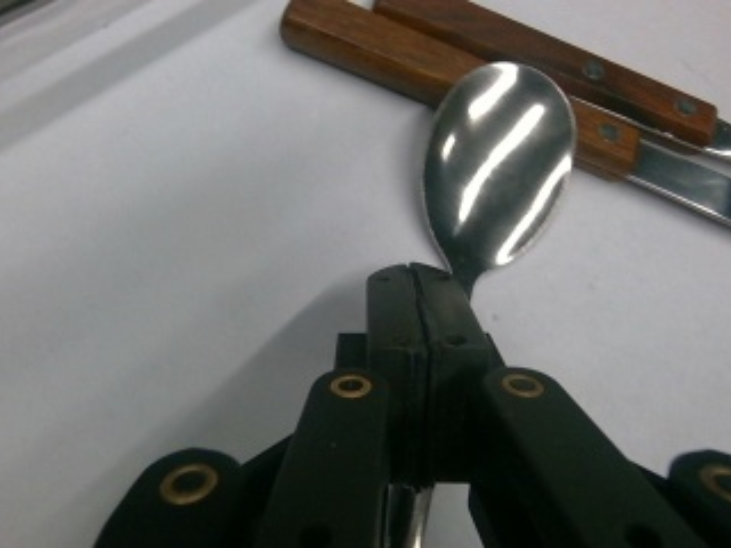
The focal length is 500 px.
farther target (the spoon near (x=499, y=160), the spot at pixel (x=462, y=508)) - the spoon near (x=499, y=160)
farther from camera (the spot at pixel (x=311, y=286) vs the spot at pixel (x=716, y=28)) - the spot at pixel (x=716, y=28)
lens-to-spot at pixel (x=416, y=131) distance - 130 mm
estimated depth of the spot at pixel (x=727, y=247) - 131 mm
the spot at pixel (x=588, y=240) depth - 126 mm
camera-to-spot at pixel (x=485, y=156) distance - 119 mm
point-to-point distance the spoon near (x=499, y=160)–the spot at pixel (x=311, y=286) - 52 mm
